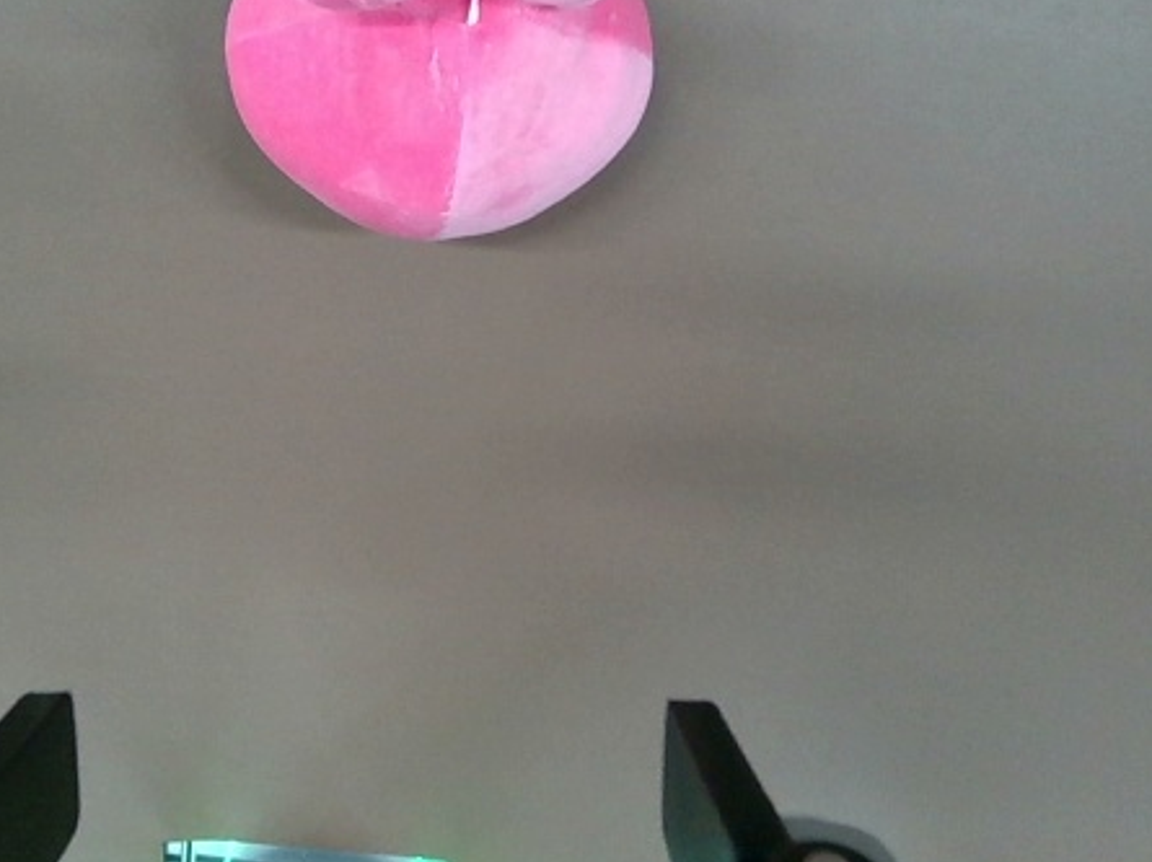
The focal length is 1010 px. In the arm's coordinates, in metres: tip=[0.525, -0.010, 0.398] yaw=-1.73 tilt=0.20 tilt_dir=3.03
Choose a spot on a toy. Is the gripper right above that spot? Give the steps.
Toy: at (443, 34)
Spot straight below the gripper: (410, 245)
Gap right in the image: about 0.016 m
Gap up in the image: about 0.109 m
Image right, in the arm's axes = (cos(yaw), sin(yaw)) = (cos(-1.73), sin(-1.73)) = (-0.159, -0.987)
Image up, in the arm's axes = (-sin(yaw), cos(yaw)) = (0.987, -0.159)
Move = gap right * image right + gap up * image up = 0.016 * (-0.159, -0.987) + 0.109 * (0.987, -0.159) = (0.105, -0.033) m
New position = tip + move = (0.525, -0.010) + (0.105, -0.033) = (0.630, -0.043) m
Distance to move = sqrt(0.105^2 + (-0.033)^2) = 0.110 m
Lined up (within 0.02 m)? 0.110 >= 0.02, so no
